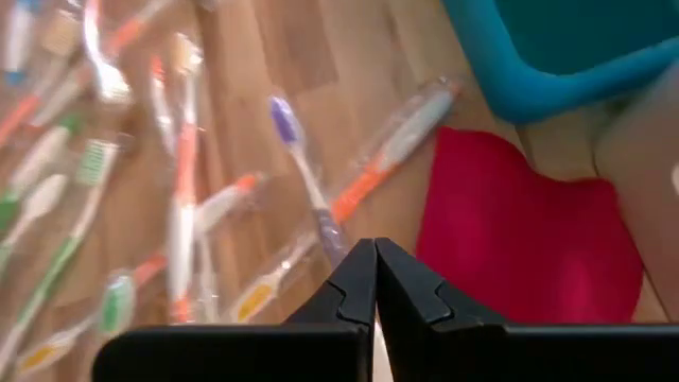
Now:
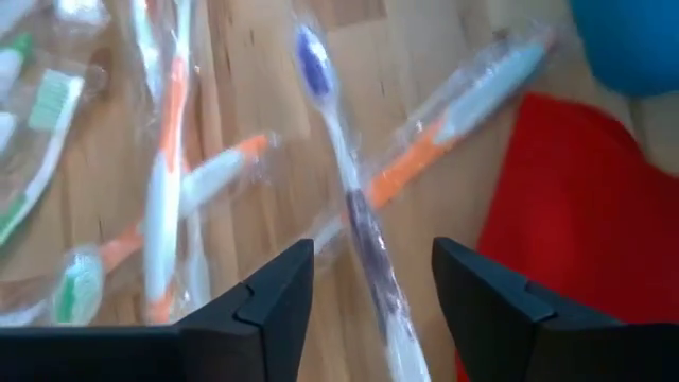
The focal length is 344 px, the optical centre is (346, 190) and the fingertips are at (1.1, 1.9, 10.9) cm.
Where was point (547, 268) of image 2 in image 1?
[465, 256]
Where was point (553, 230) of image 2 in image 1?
[467, 227]
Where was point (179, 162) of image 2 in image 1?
[191, 199]
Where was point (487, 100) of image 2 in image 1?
[414, 135]
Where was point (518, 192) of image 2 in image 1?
[440, 201]
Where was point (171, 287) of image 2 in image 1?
[188, 294]
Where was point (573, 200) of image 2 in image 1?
[481, 202]
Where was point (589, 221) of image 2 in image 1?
[493, 217]
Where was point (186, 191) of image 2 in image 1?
[196, 220]
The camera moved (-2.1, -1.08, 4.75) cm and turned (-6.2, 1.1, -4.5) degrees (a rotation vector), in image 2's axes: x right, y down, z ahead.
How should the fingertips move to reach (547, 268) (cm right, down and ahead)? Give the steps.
Same point in image 1: (465, 256)
Lens distortion: small
Without the rotation = (465, 256) rotated by (6.2, -1.1, 4.5) degrees = (452, 226)
Shift in x = 452 - 547 = -95 px
Pixels from centre = 452 - 346 = 106 px
Depth = (focal length * move right - pixels from centre * move ahead) / shift = (344 * (-2.1) - 106 * 4.75) / (-95) = (-722.4 - 503.5) / (-95) = -1225.9 / (-95) = 12.9 cm
Right of the camera = (x - centre x) * depth / focal length = (547 - 346) * 12.9 / 344 = 7.5 cm
Down from the camera = (y - centre y) * depth / focal length = (268 - 190) * 12.9 / 344 = 2.9 cm
From the fingertips = (right, down, depth) - fingertips = (7.5, 2.9, 12.9) - (1.1, 1.9, 10.9) = (6.4, 1.0, 2.0) cm
Would closing now pinch that exact spot? no
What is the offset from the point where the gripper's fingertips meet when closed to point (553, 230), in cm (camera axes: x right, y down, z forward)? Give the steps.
Same point in image 1: (467, 227)
Lens distortion: small
Without the rotation = (467, 227) rotated by (6.2, -1.1, 4.5) degrees = (457, 199)
Shift in x = 457 - 553 = -96 px
Pixels from centre = 457 - 346 = 111 px
Depth = (focal length * move right - pixels from centre * move ahead) / shift = (344 * (-2.1) - 111 * 4.75) / (-96) = (-722.4 - 527.25) / (-96) = -1249.65 / (-96) = 13.0 cm
Right of the camera = (x - centre x) * depth / focal length = (553 - 346) * 13.0 / 344 = 7.8 cm
Down from the camera = (y - centre y) * depth / focal length = (230 - 190) * 13.0 / 344 = 1.5 cm
From the fingertips = (right, down, depth) - fingertips = (7.8, 1.5, 13.0) - (1.1, 1.9, 10.9) = (6.7, -0.4, 2.1) cm
Would closing now pinch that exact spot? no
